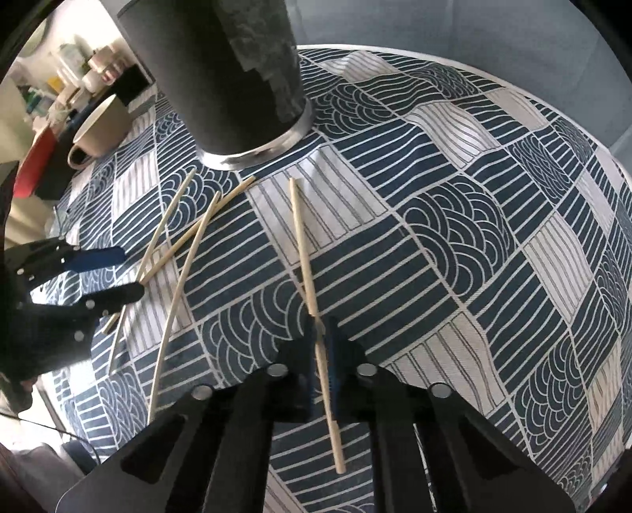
Along the camera's depth axis, how much farther is point (121,147) than point (241,458)? Give it in centimetres. Leave out the unit.
20.3
Give me the depth of point (121,328). Give it in centimetres. Leave out the unit.
15.0
Point (233,344) from point (241,458), distance? Give it in centimetres. Leave out the unit.
9.8
Point (233,344) — depth? Give it in centimetres. Leave out the unit.
13.5
Where along the depth axis is point (513,251), counting from the camera? Give it in centimetres. Leave out the unit.
12.7
distance camera point (310,286)
Give it in centimetres. Leave out the unit.
13.9
Say the depth of point (409,236). Give it in centimetres. Leave out the unit.
14.1
Could you work out the distance between point (121,147) and point (513,251)? Give it in centimetres. Leave out the unit.
47.3
